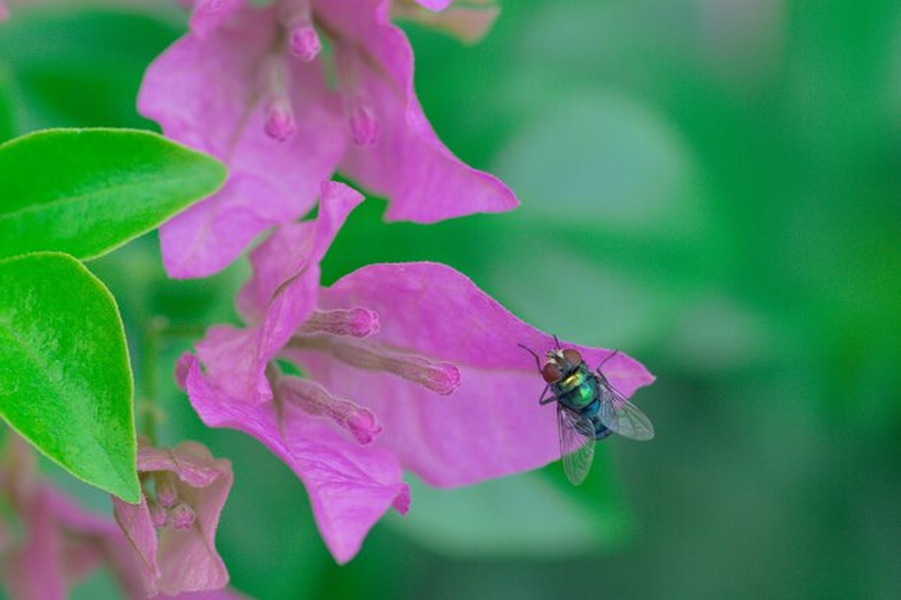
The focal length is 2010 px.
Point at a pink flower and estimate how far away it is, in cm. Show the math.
Position in the image: (377, 379)
Edge pixels: (205, 340), (632, 392)
Size in the image = sqrt((632 - 205)^2 + (392 - 340)^2) = 430 px
Real size: about 3.2 cm
Depth = focal length * real size / size in the image = 2010 * 3.2 / 430 = 15.0 cm
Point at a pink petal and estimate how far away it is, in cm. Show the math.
Position in the image: (482, 361)
Edge pixels: (321, 298), (554, 433)
Size in the image = sqrt((554 - 321)^2 + (433 - 298)^2) = 269 px
Real size: about 2.0 cm
Depth = focal length * real size / size in the image = 2010 * 2.0 / 269 = 14.9 cm
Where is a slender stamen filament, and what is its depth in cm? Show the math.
Position in the image: (386, 361)
Edge pixels: (294, 337), (459, 382)
Size in the image = sqrt((459 - 294)^2 + (382 - 337)^2) = 171 px
Real size: about 1.3 cm
Depth = focal length * real size / size in the image = 2010 * 1.3 / 171 = 15.3 cm
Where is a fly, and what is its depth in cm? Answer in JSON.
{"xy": [585, 407], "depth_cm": 15.7}
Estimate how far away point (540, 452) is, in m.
0.149
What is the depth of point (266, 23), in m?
0.164
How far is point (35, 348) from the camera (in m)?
0.131
